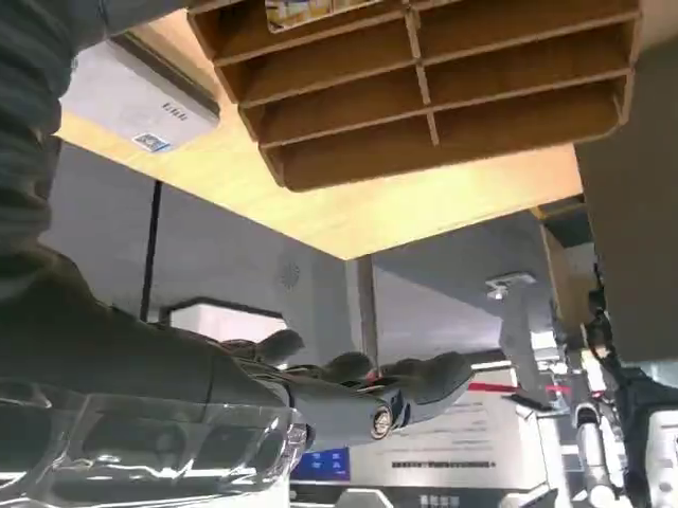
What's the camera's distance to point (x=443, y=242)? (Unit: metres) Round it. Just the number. 2.8
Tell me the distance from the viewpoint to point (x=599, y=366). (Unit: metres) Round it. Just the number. 1.9
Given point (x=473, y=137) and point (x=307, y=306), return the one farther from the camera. point (x=307, y=306)
